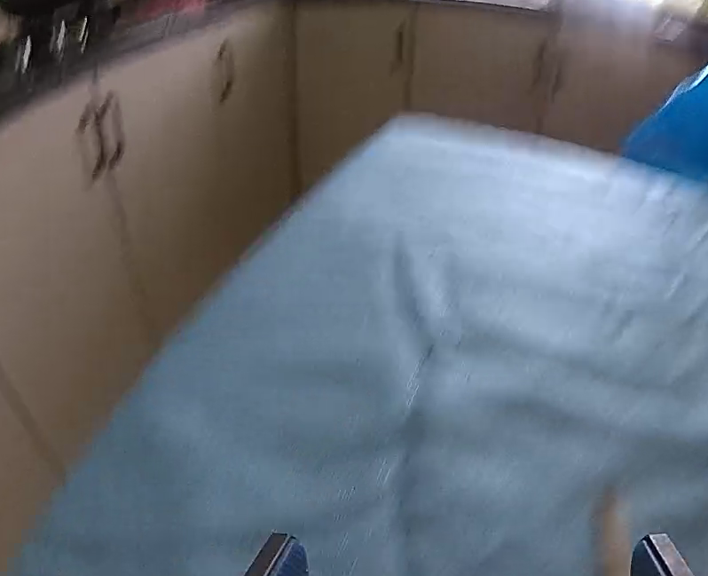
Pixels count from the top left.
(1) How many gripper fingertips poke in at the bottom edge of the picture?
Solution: There are two gripper fingertips.
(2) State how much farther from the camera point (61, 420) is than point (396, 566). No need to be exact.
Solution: Approx. 76 centimetres
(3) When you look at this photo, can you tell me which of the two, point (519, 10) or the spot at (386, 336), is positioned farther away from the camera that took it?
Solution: Point (519, 10)
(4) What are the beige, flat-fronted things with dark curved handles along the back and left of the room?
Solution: Cupboards
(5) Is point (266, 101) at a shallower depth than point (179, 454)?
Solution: No
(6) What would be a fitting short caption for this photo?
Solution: Blurry view over a blue-covered table in a kitchen
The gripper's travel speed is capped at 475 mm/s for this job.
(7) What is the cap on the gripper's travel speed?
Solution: 475 mm/s
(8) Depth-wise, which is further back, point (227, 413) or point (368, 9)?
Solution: Point (368, 9)
